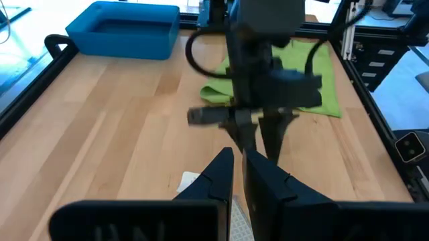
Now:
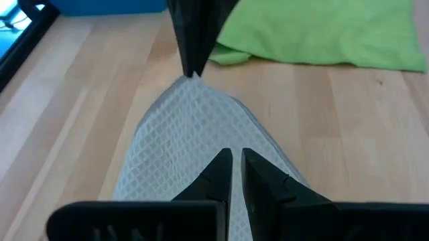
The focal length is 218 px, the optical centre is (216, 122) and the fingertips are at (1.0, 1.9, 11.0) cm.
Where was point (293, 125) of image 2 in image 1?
[261, 146]
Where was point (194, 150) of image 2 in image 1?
[192, 161]
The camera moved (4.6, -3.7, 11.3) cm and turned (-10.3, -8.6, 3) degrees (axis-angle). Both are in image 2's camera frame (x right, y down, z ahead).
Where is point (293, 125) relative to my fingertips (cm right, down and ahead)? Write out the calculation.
Same point in image 1: (261, 146)
Lens distortion: small
Corrected for the turn = (261, 146) rotated by (10.3, 8.6, -3) degrees = (297, 103)
Shift in y = 103 - 125 = -22 px
Pixels from centre = 103 - 122 = -19 px
Depth = (focal length * move down - pixels from centre * move ahead) / shift = (218 * (-3.7) - (-19) * 11.3) / (-22) = (-806.6 - (-214.7)) / (-22) = -591.9 / (-22) = 26.9 cm
Right of the camera = (x - centre x) * depth / focal length = (293 - 216) * 26.9 / 218 = 9.5 cm
Down from the camera = (y - centre y) * depth / focal length = (125 - 122) * 26.9 / 218 = 0.4 cm
Offset = (right, down, depth) - fingertips = (9.5, 0.4, 26.9) - (1.0, 1.9, 11.0) = (8.5, -1.5, 15.9) cm
Between the fingers? no
